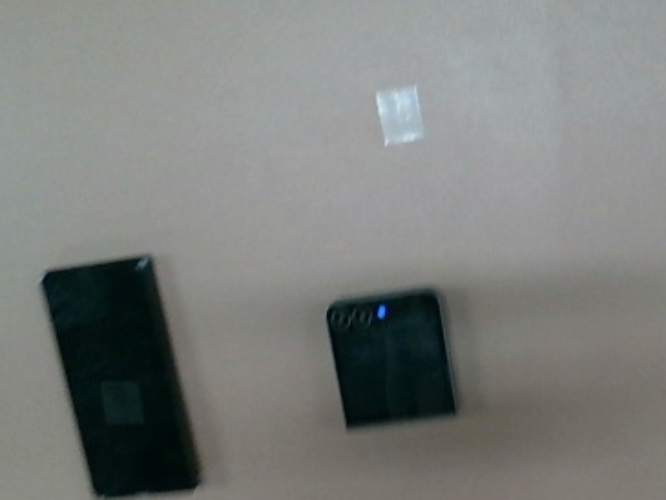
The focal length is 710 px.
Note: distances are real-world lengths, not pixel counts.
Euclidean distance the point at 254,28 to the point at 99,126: 11.3cm
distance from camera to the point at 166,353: 46.6cm
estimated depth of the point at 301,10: 43.2cm
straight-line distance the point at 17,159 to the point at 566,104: 33.6cm
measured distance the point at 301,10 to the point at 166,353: 22.5cm
